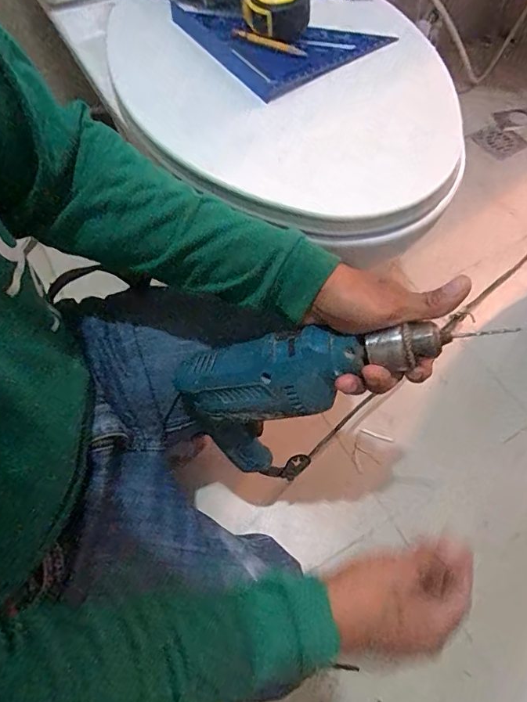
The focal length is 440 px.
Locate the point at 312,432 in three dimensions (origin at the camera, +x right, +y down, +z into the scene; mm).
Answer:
(79, 131, 708)

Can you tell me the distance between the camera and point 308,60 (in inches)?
18.00

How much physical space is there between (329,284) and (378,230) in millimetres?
100

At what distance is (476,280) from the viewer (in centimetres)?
83.6

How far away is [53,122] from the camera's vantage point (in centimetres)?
32.3

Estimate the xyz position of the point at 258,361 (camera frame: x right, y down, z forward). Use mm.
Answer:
(-5, 10, 381)

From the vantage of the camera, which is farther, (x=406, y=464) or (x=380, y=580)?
(x=406, y=464)

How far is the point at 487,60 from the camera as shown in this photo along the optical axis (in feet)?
3.625

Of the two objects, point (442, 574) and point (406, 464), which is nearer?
point (442, 574)

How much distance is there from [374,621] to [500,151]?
41.91 inches

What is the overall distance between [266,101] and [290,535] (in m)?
0.555

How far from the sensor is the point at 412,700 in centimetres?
55.5

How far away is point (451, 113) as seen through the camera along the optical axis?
0.435m

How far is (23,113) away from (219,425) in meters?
0.323

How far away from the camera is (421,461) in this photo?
0.688m

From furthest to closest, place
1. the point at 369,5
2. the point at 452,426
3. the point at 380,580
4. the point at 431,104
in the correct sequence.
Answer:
the point at 452,426 > the point at 369,5 > the point at 431,104 > the point at 380,580

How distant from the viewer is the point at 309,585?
345mm

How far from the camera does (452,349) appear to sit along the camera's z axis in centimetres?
76.5

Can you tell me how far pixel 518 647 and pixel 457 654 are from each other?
0.270 feet

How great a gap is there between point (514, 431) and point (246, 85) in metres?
0.643

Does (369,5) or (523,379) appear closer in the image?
(369,5)

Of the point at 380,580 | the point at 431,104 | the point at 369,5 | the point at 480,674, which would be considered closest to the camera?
the point at 380,580

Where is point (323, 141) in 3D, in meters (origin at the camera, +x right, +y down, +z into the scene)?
(0.058, -0.202, 0.423)
